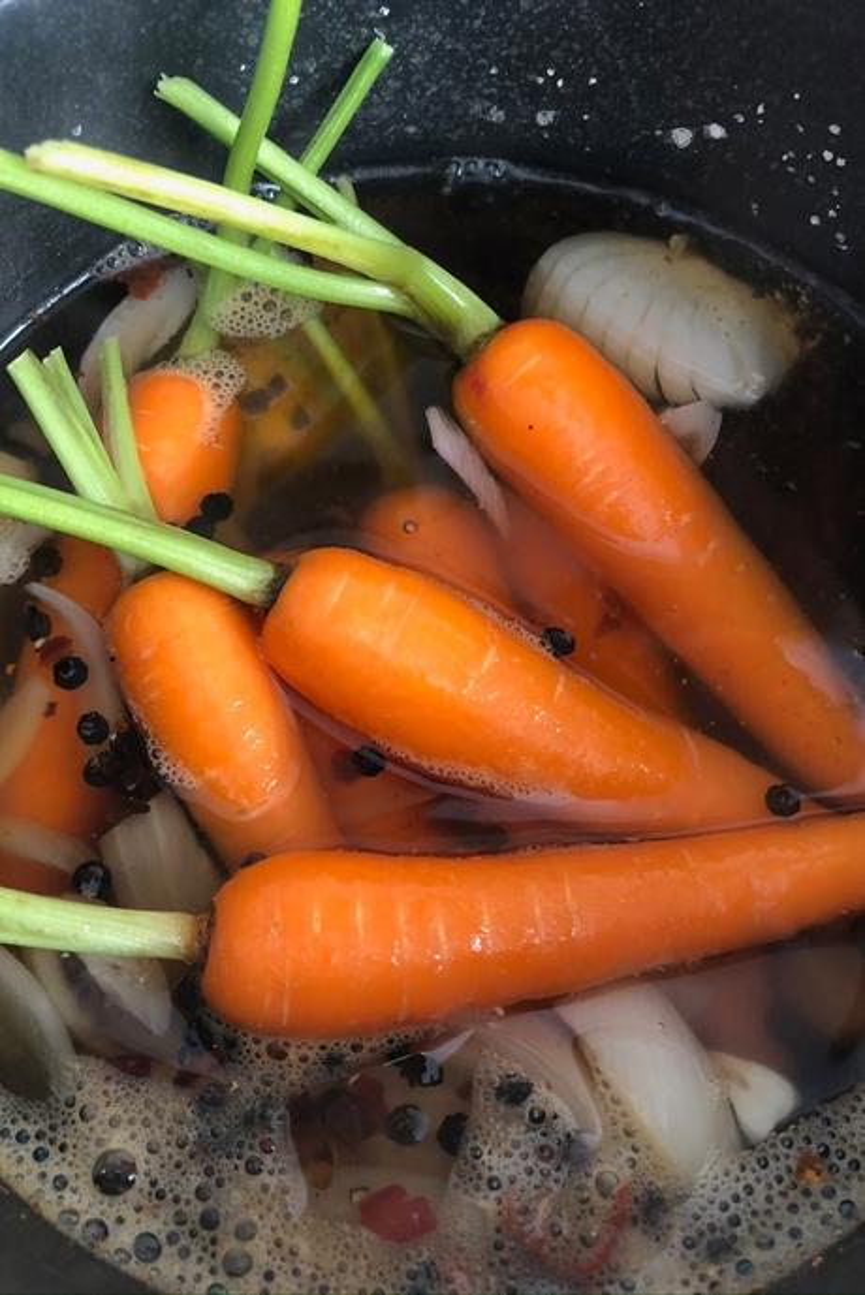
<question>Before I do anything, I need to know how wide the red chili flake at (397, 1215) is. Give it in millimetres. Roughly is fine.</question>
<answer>9 millimetres.</answer>
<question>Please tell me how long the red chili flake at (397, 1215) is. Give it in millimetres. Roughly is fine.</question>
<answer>14 millimetres.</answer>
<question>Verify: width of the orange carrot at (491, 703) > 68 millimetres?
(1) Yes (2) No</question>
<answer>(2)</answer>
